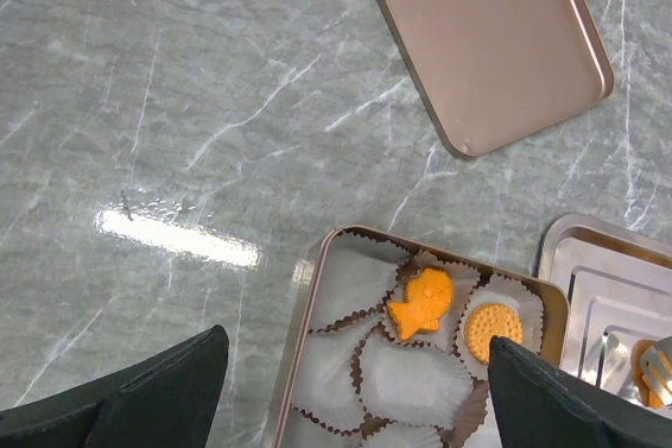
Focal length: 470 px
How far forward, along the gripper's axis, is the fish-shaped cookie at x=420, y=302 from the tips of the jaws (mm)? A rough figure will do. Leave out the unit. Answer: 125
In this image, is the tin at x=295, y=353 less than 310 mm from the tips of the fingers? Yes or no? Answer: yes
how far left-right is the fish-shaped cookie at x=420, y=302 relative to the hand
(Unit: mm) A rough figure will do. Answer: right by 38
